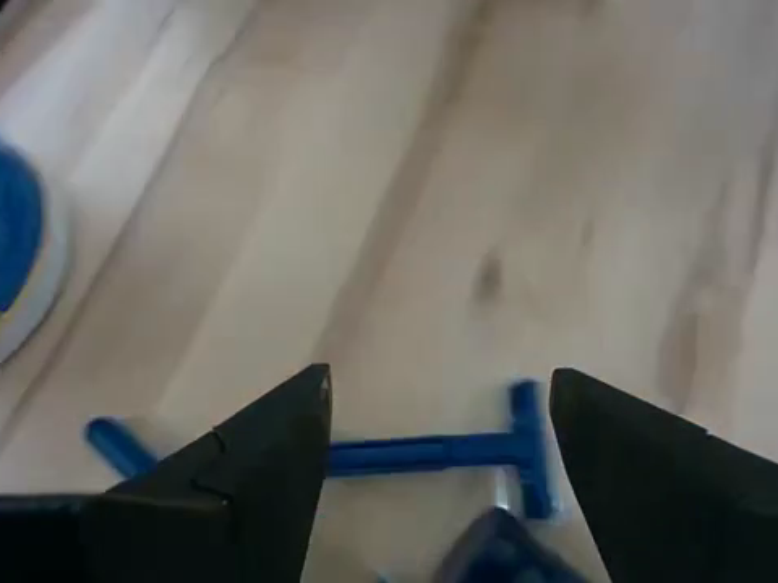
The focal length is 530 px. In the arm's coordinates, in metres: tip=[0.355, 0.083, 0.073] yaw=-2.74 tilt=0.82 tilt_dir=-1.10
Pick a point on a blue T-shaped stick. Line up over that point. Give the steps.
Blue T-shaped stick: pixel (423, 451)
Going straight down, the gripper lands at: (442, 441)
Offset right in the picture ≈ -0.006 m
Offset up in the picture ≈ -0.003 m
Picture right, in the arm's axes = (cos(yaw), sin(yaw)) = (cos(-2.74), sin(-2.74)) = (-0.920, -0.391)
Picture up, in the arm's axes = (-sin(yaw), cos(yaw)) = (0.391, -0.920)
Move = offset right × picture right + offset up × picture up = -0.006 × (-0.920, -0.391) + (-0.003) × (0.391, -0.920) = (0.004, 0.005) m
Goal = tip + move = (0.355, 0.083) + (0.004, 0.005) = (0.359, 0.088) m
Length of the move = √(0.004² + 0.005²) = 0.006 m
Already lined up (within 0.02 m)? 0.006 < 0.02, so yes
